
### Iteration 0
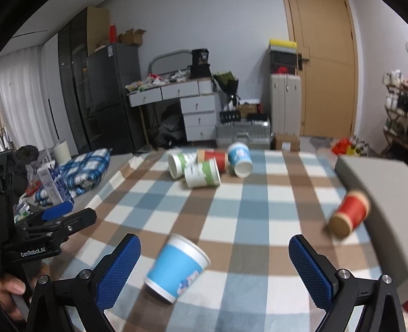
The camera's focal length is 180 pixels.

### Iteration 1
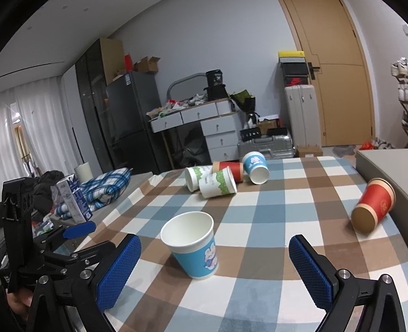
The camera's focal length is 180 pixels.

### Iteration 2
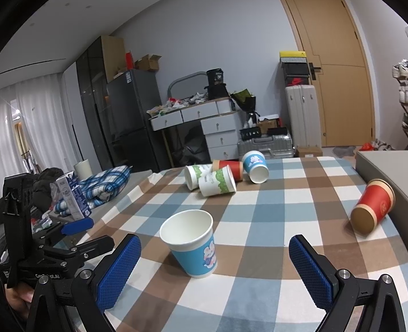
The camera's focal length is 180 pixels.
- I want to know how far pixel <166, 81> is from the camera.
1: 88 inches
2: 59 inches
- 1
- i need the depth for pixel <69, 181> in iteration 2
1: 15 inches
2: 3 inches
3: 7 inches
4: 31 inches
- 1
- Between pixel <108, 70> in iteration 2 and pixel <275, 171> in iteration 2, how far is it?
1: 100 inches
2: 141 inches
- 1
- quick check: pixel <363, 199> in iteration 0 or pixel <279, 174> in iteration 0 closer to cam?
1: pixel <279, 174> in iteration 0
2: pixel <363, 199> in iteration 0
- 2
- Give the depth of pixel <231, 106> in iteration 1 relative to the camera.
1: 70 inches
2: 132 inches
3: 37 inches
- 1
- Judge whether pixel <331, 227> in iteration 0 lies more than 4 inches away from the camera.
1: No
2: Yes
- 2
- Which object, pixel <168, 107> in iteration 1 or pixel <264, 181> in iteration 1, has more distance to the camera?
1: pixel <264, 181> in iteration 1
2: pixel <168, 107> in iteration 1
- 2
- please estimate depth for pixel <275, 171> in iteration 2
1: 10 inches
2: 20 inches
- 2
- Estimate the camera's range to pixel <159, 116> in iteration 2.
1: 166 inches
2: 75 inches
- 2
